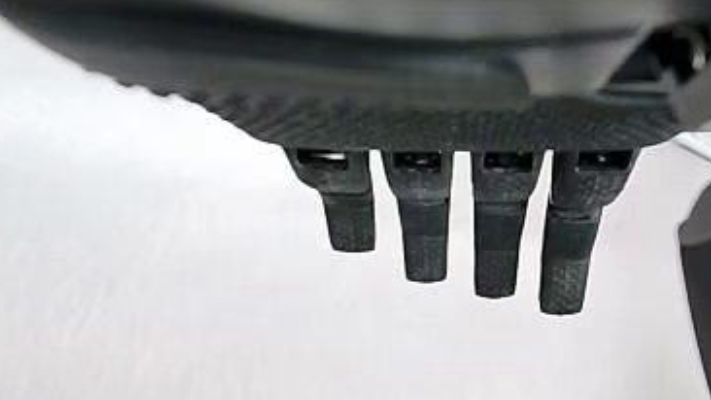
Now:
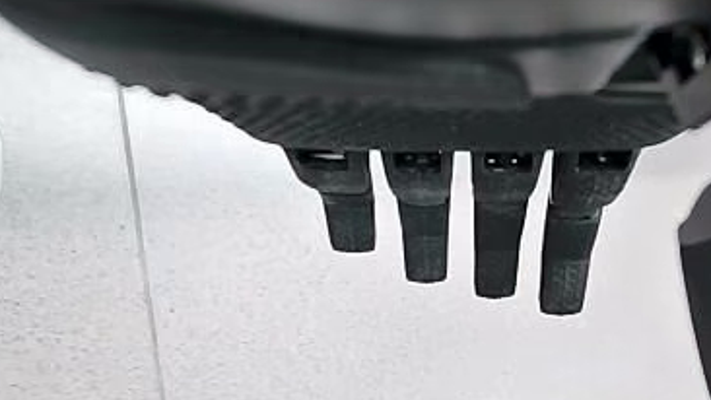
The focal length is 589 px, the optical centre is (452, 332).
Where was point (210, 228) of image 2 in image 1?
out of view
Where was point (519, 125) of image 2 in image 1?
on the gripper
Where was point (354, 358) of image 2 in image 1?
[151, 370]
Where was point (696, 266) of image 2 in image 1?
on the gripper
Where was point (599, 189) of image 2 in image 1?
on the gripper
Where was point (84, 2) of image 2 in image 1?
on the gripper
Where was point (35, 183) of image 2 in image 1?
out of view
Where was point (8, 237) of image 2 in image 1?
out of view
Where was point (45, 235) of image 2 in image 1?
out of view
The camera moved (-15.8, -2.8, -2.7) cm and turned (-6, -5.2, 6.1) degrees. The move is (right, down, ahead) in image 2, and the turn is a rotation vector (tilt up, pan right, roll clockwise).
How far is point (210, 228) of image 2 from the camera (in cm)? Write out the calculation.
Same point in image 1: out of view, so can't triangulate
Estimated depth: about 57.9 cm
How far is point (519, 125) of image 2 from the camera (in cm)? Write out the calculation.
Same point in image 1: it moves with the camera, so can't triangulate
Estimated depth: about 8.1 cm
